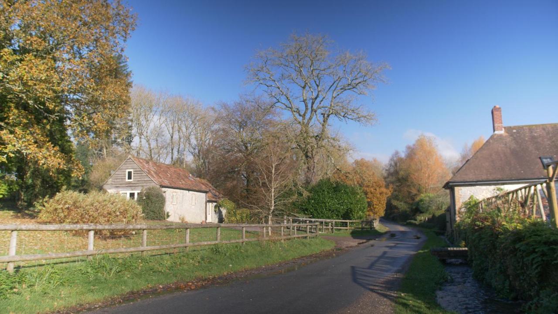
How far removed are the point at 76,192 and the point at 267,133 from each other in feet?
65.2

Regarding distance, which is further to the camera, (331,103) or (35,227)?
(331,103)

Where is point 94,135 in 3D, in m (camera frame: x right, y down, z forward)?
(-9.78, -1.12, 19.30)

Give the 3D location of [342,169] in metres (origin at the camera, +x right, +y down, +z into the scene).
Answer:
(6.34, 1.28, 36.16)

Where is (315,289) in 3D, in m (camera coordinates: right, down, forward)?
(0.86, 3.12, 8.59)

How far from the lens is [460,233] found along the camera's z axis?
1847 cm

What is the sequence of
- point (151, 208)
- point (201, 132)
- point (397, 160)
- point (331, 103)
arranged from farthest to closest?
1. point (397, 160)
2. point (201, 132)
3. point (331, 103)
4. point (151, 208)

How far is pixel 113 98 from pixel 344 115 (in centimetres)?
2325

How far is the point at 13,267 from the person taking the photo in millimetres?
7355

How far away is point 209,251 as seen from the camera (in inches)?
490

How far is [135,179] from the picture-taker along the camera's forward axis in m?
33.3

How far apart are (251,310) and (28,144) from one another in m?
13.1

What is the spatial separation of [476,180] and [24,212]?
91.9ft

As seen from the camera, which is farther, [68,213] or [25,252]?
[68,213]

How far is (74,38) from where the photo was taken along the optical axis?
17672 millimetres

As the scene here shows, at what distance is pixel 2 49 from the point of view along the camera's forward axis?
1381 centimetres

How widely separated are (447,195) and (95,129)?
45.1m

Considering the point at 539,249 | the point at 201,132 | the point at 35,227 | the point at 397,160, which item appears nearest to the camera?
the point at 539,249

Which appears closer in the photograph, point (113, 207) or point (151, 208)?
point (113, 207)

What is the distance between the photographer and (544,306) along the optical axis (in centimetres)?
530

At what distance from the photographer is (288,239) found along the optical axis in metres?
19.1

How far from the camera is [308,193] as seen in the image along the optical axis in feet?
107

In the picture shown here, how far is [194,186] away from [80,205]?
22.5 metres
